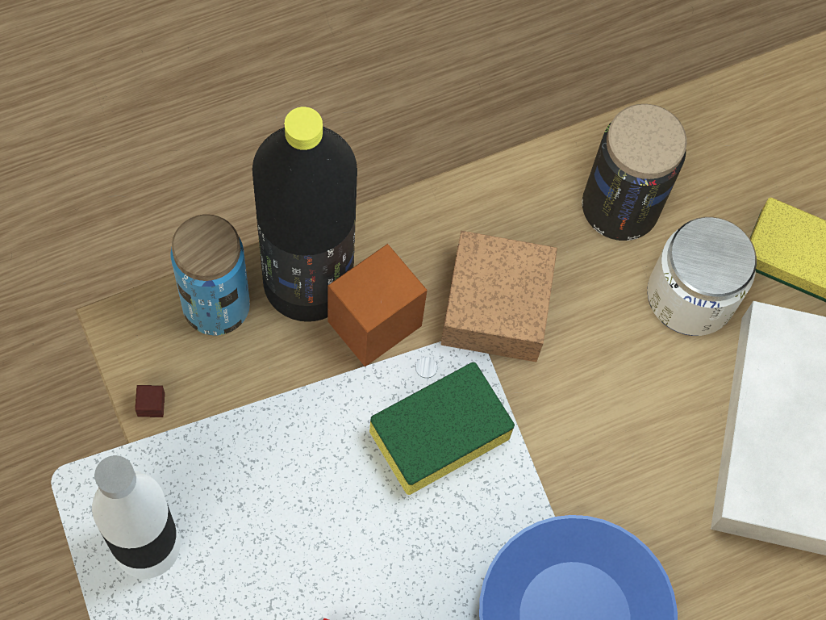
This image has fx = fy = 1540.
measured depth of the jar at pixel 702,276 - 1.42 m.
the spot at pixel 540,467/the spot at pixel 277,157 closer to camera - The spot at pixel 277,157.
the block at pixel 376,304 depth - 1.40 m.
